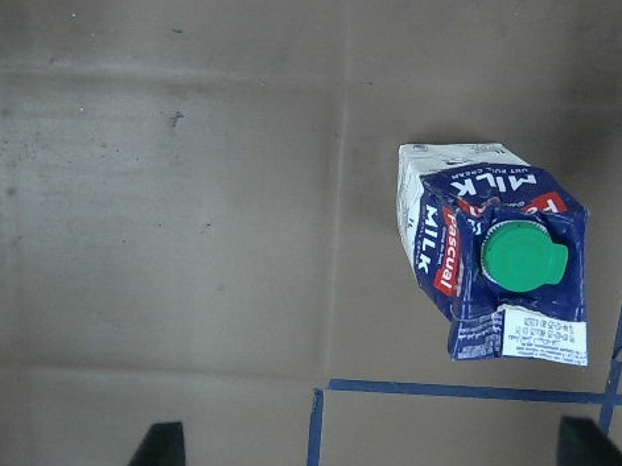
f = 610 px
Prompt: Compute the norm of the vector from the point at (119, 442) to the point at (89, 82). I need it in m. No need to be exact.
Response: About 0.30m.

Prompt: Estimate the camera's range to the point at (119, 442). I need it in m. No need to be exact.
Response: About 0.52m.

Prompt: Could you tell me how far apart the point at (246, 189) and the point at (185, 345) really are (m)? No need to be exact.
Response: About 0.14m.

